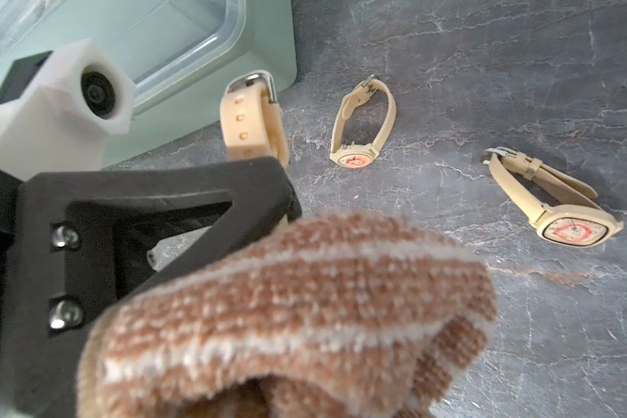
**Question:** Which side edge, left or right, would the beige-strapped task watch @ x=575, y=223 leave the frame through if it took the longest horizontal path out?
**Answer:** left

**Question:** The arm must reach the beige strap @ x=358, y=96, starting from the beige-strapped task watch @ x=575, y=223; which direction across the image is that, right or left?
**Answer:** left

